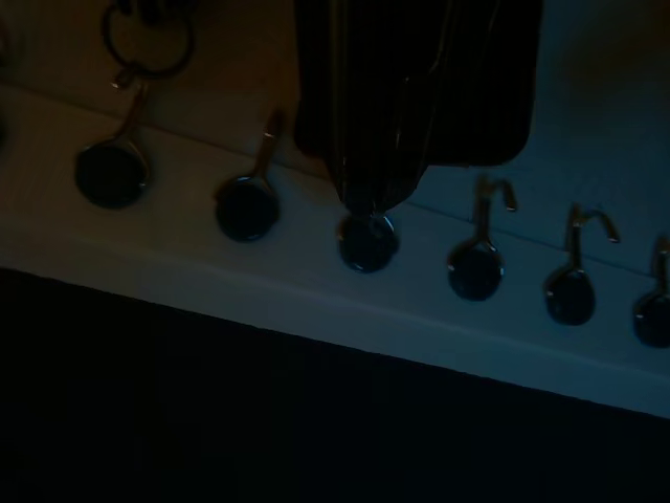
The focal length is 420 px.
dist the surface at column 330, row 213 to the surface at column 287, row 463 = 0.08 m
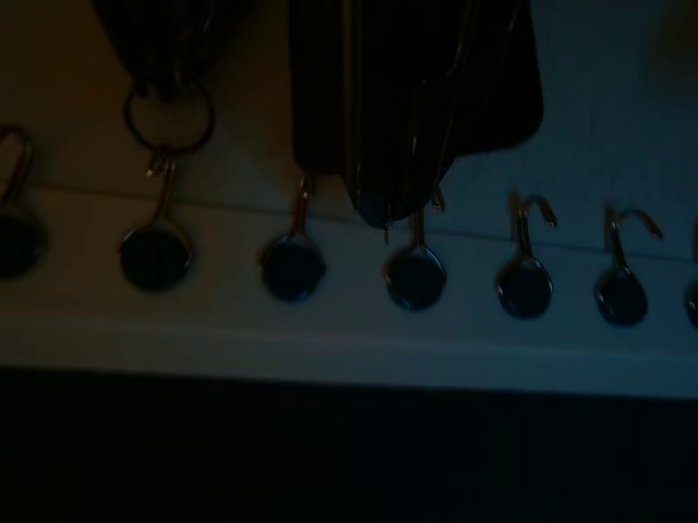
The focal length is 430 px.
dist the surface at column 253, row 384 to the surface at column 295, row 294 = 0.03 m
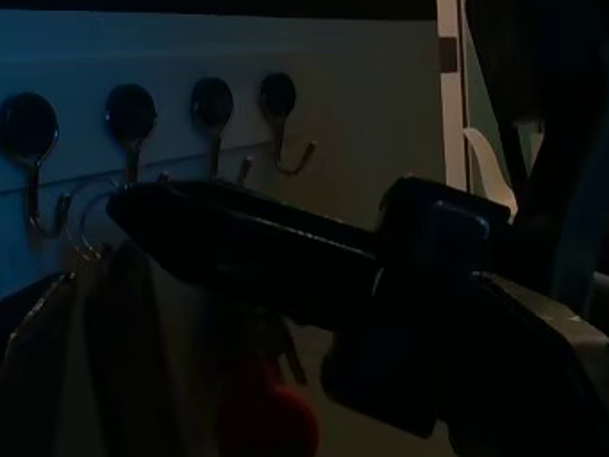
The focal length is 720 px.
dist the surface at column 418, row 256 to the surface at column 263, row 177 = 0.13 m
